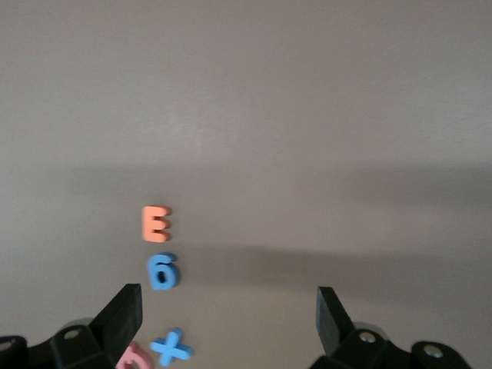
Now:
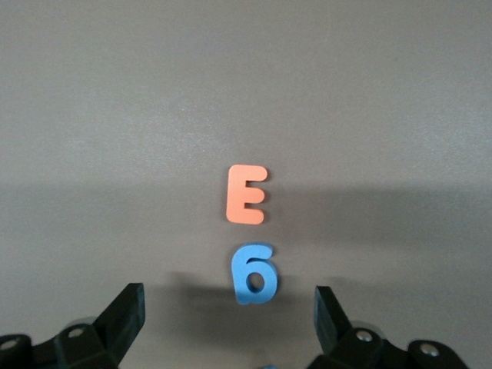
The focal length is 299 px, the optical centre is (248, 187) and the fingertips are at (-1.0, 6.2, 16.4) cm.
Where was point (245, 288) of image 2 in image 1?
[156, 280]
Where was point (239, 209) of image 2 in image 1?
[149, 233]
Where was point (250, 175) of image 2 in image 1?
[156, 213]
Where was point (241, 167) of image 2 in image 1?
[150, 208]
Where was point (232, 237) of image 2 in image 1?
[146, 250]
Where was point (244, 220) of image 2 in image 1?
[153, 239]
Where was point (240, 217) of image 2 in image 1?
[150, 238]
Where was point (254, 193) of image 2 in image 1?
[159, 223]
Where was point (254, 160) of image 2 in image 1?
[160, 202]
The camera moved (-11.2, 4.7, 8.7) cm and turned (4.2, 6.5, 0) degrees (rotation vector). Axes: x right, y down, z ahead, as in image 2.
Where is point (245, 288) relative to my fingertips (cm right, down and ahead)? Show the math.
Match in image 1: (156, 280)
Lens distortion: small
With the camera's turn undone = (156, 280) rotated by (-4.2, -6.5, 0) degrees = (114, 309)
Disparity in x = 114 - 245 = -131 px
Pixels from centre = 114 - 248 = -134 px
Depth = (focal length · move right - pixels from centre · move ahead) / disparity = (299 · (-11.2) - (-134) · 8.7) / (-131) = (-3348.8 - (-1165.8)) / (-131) = -2183 / (-131) = 16.7 cm
Right of the camera = (x - centre x) · depth / focal length = (245 - 248) · 16.7 / 299 = -0.2 cm
Down from the camera = (y - centre y) · depth / focal length = (288 - 187) · 16.7 / 299 = 5.6 cm
From the fingertips = (right, down, depth) - fingertips = (-0.2, 5.6, 16.7) - (-1.0, 6.2, 16.4) = (0.8, -0.6, 0.3) cm
Is that point where the fingertips would close? yes
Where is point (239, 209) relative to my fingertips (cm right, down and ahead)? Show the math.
Match in image 1: (149, 233)
Lens distortion: small
With the camera's turn undone = (149, 233) rotated by (-4.2, -6.5, 0) degrees = (108, 258)
Disparity in x = 108 - 239 = -131 px
Pixels from centre = 108 - 248 = -140 px
Depth = (focal length · move right - pixels from centre · move ahead) / disparity = (299 · (-11.2) - (-140) · 8.7) / (-131) = (-3348.8 - (-1218)) / (-131) = -2130.8 / (-131) = 16.3 cm
Right of the camera = (x - centre x) · depth / focal length = (239 - 248) · 16.3 / 299 = -0.5 cm
Down from the camera = (y - centre y) · depth / focal length = (209 - 187) · 16.3 / 299 = 1.2 cm
From the fingertips = (right, down, depth) - fingertips = (-0.5, 1.2, 16.3) - (-1.0, 6.2, 16.4) = (0.5, -5.0, -0.1) cm
Is that point where the fingertips would close? no
